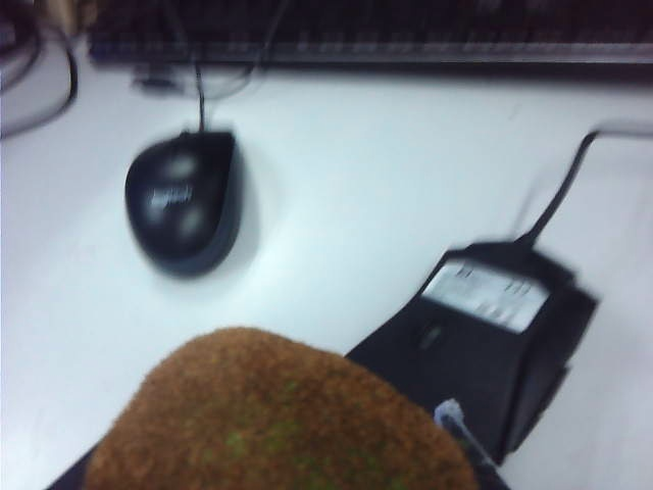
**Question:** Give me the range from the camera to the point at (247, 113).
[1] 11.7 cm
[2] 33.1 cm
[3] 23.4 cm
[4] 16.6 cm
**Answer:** [2] 33.1 cm

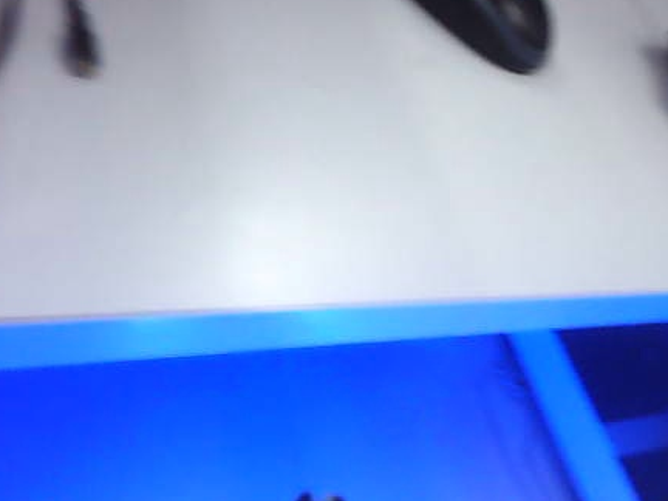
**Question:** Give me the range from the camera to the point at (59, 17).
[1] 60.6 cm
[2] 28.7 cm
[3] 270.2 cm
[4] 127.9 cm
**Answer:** [2] 28.7 cm

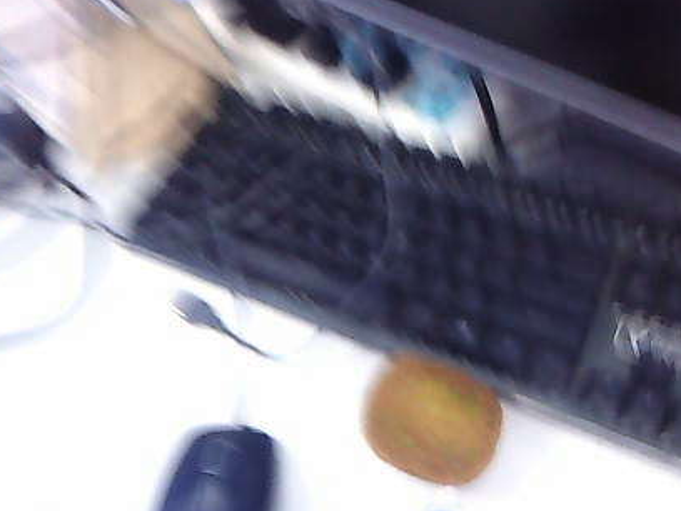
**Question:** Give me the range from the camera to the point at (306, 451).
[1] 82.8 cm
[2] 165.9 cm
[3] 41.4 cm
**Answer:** [3] 41.4 cm

